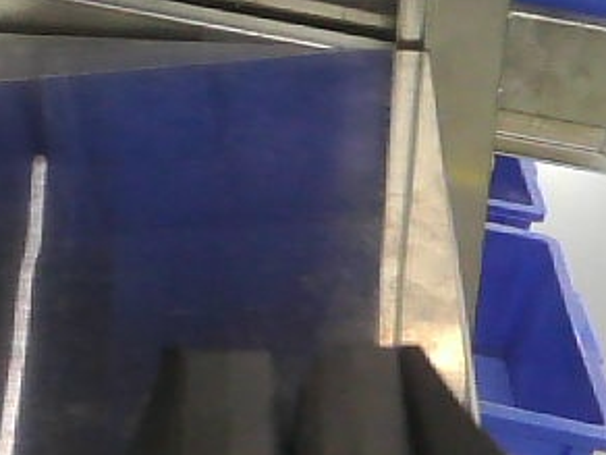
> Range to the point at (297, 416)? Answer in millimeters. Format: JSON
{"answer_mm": 103}
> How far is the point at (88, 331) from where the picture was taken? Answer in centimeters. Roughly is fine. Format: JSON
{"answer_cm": 35}
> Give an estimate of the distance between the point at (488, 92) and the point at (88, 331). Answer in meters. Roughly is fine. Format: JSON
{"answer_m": 0.37}
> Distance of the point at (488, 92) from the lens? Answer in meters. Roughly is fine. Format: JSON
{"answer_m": 0.64}
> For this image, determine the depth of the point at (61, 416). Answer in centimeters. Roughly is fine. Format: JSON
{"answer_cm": 31}
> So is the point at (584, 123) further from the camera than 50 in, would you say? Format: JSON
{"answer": false}
